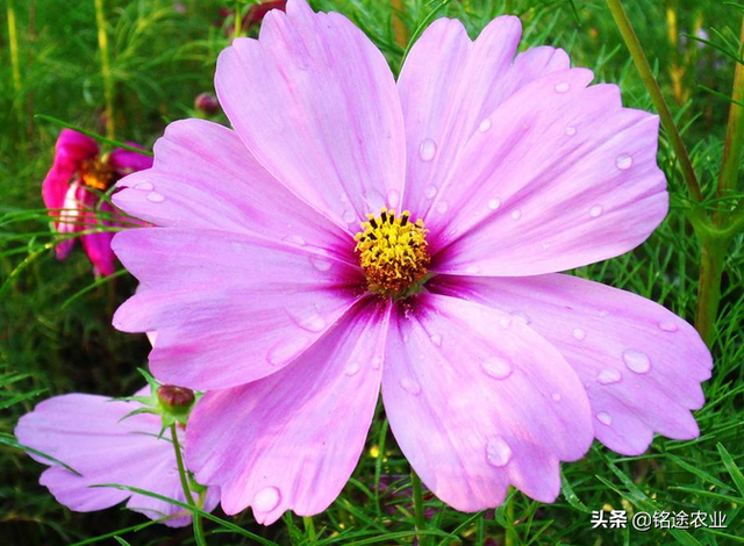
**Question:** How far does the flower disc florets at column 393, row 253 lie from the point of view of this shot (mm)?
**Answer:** around 172 mm

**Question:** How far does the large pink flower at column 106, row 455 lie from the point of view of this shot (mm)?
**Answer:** around 204 mm

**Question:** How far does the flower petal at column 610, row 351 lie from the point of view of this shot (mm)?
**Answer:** around 159 mm

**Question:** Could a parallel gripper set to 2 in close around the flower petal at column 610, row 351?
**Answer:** yes

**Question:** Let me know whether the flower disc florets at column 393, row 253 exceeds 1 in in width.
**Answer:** no

